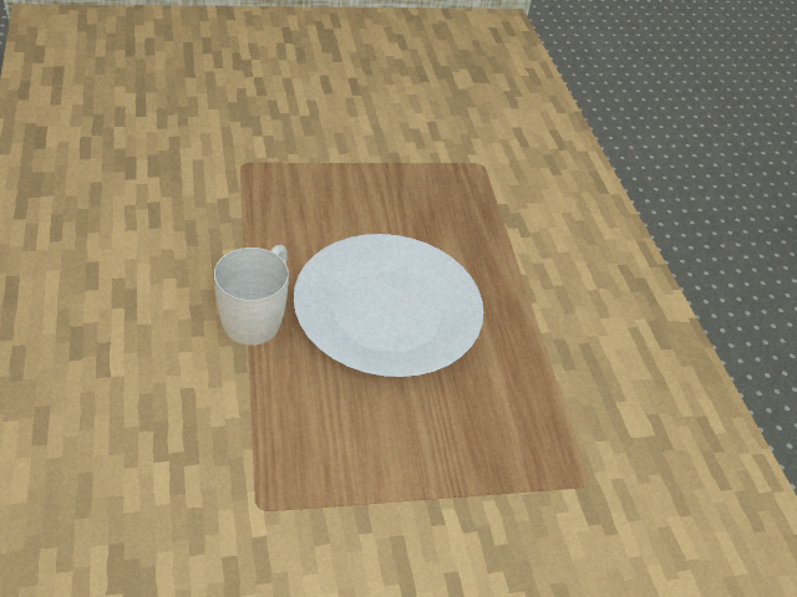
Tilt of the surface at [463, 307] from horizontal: 22°
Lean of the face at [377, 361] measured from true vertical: 68°
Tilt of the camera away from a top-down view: 43°
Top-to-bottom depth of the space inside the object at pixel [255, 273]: 7.4 centimetres
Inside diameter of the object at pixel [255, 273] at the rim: 7.0 centimetres
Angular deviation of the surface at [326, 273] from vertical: 68°
